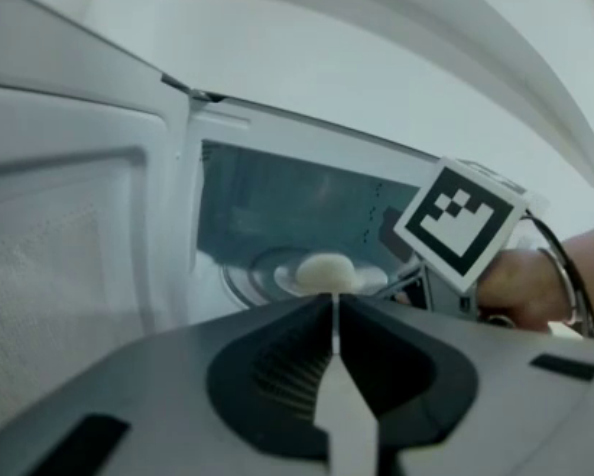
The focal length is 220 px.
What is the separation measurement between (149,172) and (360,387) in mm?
151

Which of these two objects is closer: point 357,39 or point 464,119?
point 357,39

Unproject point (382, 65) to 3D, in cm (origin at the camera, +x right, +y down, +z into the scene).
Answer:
(19.3, -40.8, 38.8)

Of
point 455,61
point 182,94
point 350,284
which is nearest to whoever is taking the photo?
point 182,94

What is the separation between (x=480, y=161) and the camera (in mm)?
514

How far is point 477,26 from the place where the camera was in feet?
0.923

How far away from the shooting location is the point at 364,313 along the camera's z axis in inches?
3.55

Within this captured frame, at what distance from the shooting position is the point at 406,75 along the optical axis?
15.73 inches

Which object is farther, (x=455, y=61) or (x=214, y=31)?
(x=455, y=61)

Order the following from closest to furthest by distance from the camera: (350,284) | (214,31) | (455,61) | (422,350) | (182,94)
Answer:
1. (422,350)
2. (182,94)
3. (350,284)
4. (214,31)
5. (455,61)

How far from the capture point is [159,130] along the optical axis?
9.9cm

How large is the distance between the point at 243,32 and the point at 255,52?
0.056 m

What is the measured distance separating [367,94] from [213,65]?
0.358m

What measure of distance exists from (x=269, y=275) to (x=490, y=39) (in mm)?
843

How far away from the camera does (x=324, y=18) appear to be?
33.4cm

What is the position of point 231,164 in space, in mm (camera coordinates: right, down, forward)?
(-121, -129, 380)

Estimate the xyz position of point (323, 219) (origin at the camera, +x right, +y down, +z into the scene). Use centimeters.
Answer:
(5.2, -3.8, 44.4)

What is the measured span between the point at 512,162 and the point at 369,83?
65.2 cm

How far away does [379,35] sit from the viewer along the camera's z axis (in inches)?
13.94

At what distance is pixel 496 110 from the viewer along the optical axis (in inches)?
17.63

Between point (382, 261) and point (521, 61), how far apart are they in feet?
2.596

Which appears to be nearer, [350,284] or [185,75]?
[350,284]

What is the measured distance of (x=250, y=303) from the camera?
10.35 inches
